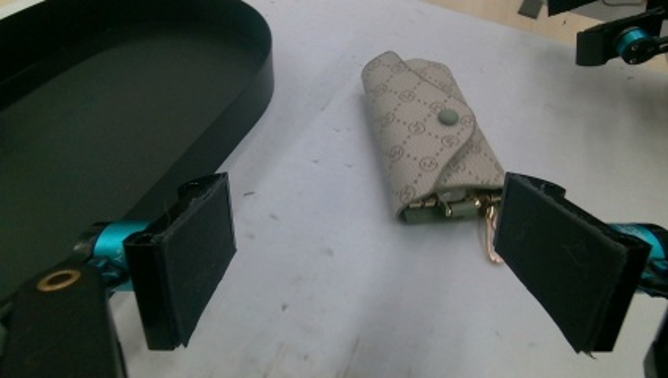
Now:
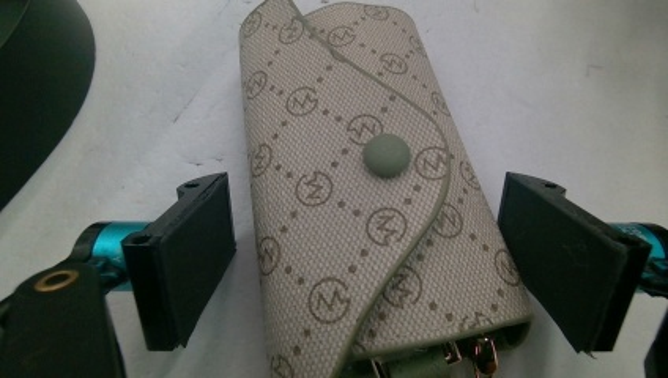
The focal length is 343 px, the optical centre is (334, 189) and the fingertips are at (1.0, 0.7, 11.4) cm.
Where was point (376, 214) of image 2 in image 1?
[445, 137]
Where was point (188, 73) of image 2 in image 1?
[325, 88]
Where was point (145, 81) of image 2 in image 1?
[302, 90]
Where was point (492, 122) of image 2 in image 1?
[492, 125]
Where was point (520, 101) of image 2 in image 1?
[509, 118]
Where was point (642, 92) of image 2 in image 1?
[575, 120]
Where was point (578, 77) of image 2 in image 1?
[540, 110]
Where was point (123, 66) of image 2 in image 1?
[289, 83]
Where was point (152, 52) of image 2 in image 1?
[303, 77]
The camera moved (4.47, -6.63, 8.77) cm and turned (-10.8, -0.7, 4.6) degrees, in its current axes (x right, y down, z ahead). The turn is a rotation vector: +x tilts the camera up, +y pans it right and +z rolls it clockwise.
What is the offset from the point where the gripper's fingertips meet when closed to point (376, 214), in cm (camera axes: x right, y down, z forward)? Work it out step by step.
Same point in image 1: (445, 137)
Lens distortion: small
Without the rotation = (445, 137) rotated by (10.8, 0.7, -4.6) degrees = (448, 58)
Disparity in y = 58 - 214 = -156 px
Pixels from centre = 58 - 189 = -131 px
Depth = (focal length * move down - pixels from centre * move ahead) / disparity = (343 * (-6.63) - (-131) * 8.77) / (-156) = (-2274.09 - (-1148.87)) / (-156) = -1125.22 / (-156) = 7.2 cm
Right of the camera = (x - centre x) * depth / focal length = (376 - 334) * 7.2 / 343 = 0.9 cm
Down from the camera = (y - centre y) * depth / focal length = (214 - 189) * 7.2 / 343 = 0.5 cm
Offset = (right, down, depth) - fingertips = (0.9, 0.5, 7.2) - (1.0, 0.7, 11.4) = (-0.1, -0.2, -4.2) cm
Between the fingers? maybe
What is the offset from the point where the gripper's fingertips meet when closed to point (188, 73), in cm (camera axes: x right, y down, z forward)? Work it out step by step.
Same point in image 1: (325, 88)
Lens distortion: small
Without the rotation = (325, 88) rotated by (10.8, 0.7, -4.6) degrees = (317, 14)
Disparity in x = 317 - 188 = 129 px
Pixels from centre = 317 - 334 = -17 px
Depth = (focal length * move right - pixels from centre * move ahead) / disparity = (343 * 4.47 - (-17) * 8.77) / 129 = (1533.21 - (-149.09)) / 129 = 1682.3 / 129 = 13.0 cm
Right of the camera = (x - centre x) * depth / focal length = (188 - 334) * 13.0 / 343 = -5.5 cm
Down from the camera = (y - centre y) * depth / focal length = (73 - 189) * 13.0 / 343 = -4.4 cm
Offset = (right, down, depth) - fingertips = (-5.5, -4.4, 13.0) - (1.0, 0.7, 11.4) = (-6.5, -5.1, 1.6) cm
Between the fingers? no
